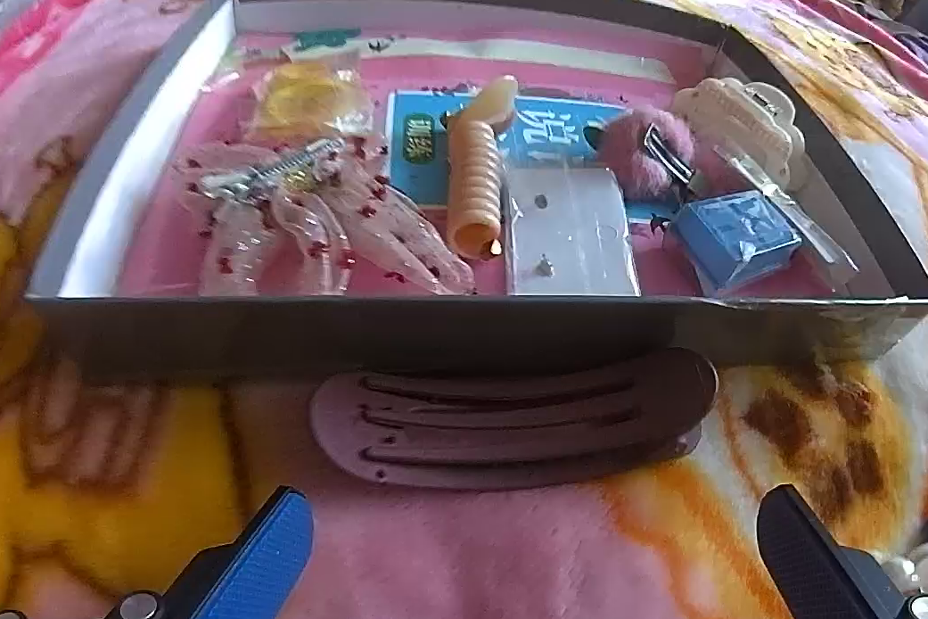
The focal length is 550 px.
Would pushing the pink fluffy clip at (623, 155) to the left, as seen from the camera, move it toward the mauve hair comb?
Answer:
yes
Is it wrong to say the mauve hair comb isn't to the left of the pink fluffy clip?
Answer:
yes
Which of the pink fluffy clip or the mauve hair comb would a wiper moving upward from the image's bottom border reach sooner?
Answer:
the mauve hair comb
